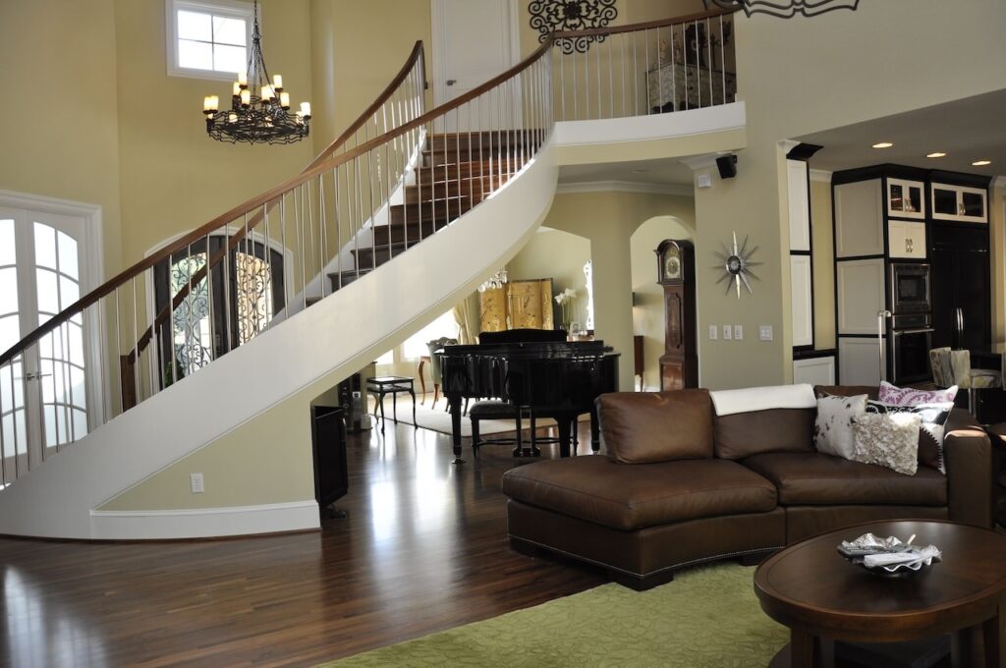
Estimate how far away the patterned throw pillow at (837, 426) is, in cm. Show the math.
Edges: (844, 395), (845, 459)
True size ≈ 35.6 cm
Apparent size = √((845 - 844)² + (459 - 395)²) = 64 px
Focal length ≈ 800 px
Depth = focal length × true size / apparent size = 800 × 35.6 / 64 = 445.0 cm
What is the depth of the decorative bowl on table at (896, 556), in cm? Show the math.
Edges: (837, 551), (941, 556)
True size ≈ 35.4 cm
Apparent size = √((941 - 837)² + (556 - 551)²) = 104 px
Depth = focal length × true size / apparent size = 800 × 35.4 / 104 = 272.3 cm
